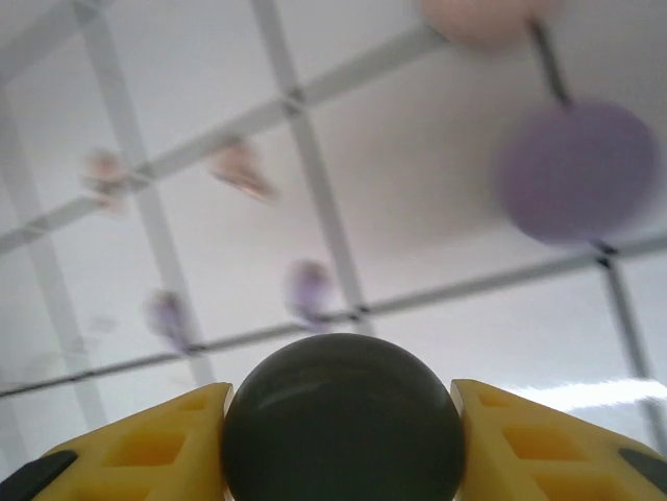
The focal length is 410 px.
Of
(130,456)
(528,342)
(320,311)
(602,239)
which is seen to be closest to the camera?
(130,456)

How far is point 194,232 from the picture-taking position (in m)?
0.217

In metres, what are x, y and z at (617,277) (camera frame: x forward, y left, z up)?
(0.148, -0.103, -0.008)

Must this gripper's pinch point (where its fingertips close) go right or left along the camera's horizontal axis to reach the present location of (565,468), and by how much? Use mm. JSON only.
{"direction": "right", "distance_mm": 31}

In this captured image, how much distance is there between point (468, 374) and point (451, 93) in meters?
0.115

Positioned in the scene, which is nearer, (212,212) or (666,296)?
(666,296)

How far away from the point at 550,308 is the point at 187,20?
213 mm

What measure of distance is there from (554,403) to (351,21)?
0.176 meters

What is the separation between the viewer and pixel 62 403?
0.917ft

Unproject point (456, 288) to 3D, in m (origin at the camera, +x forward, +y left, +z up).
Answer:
(0.170, -0.051, -0.014)

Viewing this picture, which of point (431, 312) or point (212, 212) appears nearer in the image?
point (431, 312)

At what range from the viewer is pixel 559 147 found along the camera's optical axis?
14.1 cm

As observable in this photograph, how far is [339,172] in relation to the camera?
183mm

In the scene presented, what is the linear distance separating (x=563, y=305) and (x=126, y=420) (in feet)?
0.493

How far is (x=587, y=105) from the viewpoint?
0.144 m

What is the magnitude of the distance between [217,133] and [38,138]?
0.448ft

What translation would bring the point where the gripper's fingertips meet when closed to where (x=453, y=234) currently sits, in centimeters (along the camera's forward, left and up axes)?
(7.5, -4.7, 4.3)

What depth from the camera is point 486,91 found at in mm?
157

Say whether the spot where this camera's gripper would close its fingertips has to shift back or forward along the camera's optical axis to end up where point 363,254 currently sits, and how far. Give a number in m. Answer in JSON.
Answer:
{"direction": "forward", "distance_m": 0.091}

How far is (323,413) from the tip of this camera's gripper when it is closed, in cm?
2.2

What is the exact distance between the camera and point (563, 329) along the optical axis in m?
0.157

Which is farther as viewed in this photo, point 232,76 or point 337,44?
point 232,76

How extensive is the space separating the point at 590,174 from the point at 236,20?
166 millimetres

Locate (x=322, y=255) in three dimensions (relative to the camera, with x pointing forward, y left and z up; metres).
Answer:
(0.191, 0.005, 0.000)

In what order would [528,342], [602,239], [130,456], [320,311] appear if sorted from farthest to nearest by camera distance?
[320,311], [528,342], [602,239], [130,456]

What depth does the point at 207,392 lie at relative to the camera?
85 mm

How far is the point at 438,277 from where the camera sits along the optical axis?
17.3 cm
